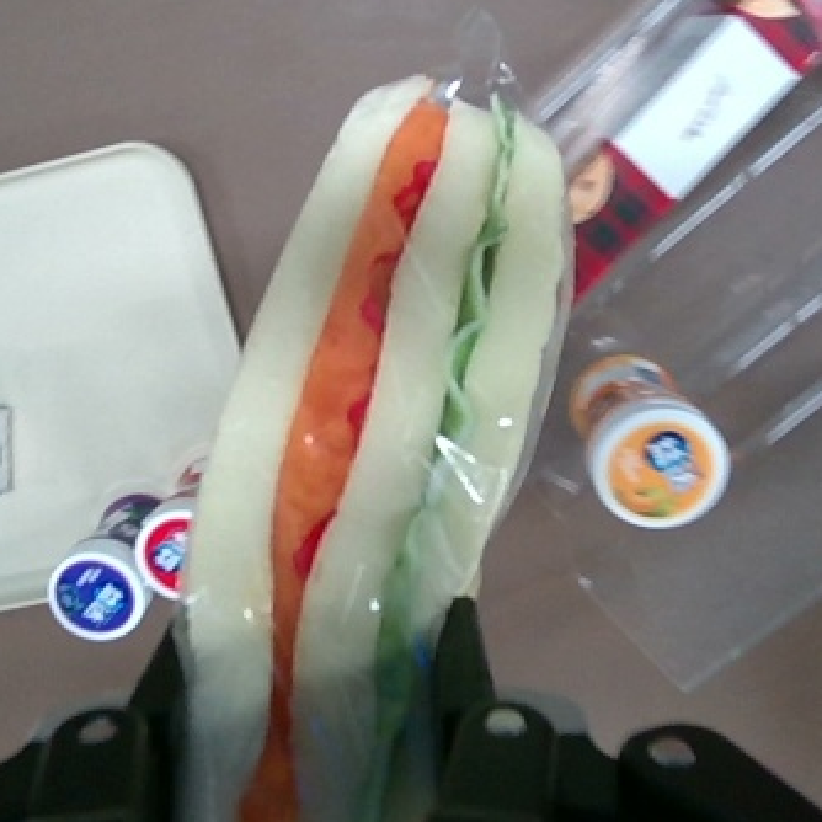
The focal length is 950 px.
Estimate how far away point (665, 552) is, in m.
0.582
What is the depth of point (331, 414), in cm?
15.3
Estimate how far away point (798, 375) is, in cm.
54.8
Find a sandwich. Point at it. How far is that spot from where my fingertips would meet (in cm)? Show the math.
Where the fingertips would meet: pixel (333, 640), depth ≈ 15.5 cm
Sandwich: pixel (390, 392), depth ≈ 15.6 cm
Forward = object depth − fingertip depth = 15.6 − 15.5 = 0.1 cm
Right of the fingertips ≈ 0.9 cm
Down from the fingertips ≈ -4.0 cm
Straight-line distance = √(forward² + right² + down²) = √(0.1² + 0.9² + (-4.0)²) = 4.1 cm
